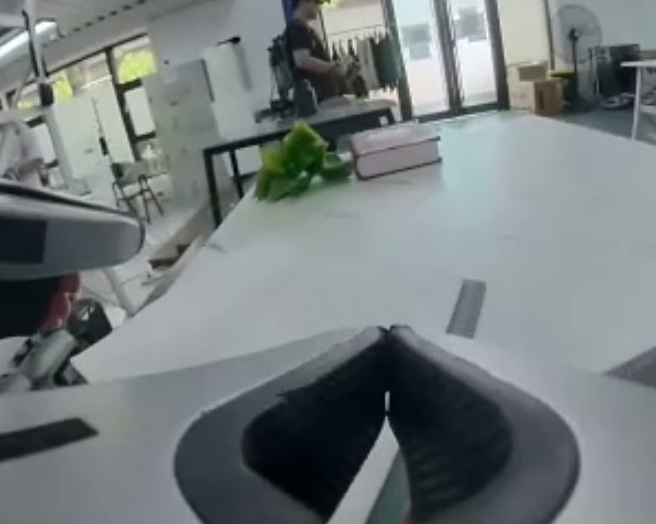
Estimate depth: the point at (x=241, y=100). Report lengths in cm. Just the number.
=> 380.4
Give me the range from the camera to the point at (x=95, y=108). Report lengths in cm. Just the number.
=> 389.8
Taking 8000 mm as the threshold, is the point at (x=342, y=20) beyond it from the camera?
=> No
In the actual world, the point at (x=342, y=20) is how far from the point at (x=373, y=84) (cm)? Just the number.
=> 102.0
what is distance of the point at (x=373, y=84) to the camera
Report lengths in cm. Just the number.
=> 374.8
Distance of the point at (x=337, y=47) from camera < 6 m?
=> Yes
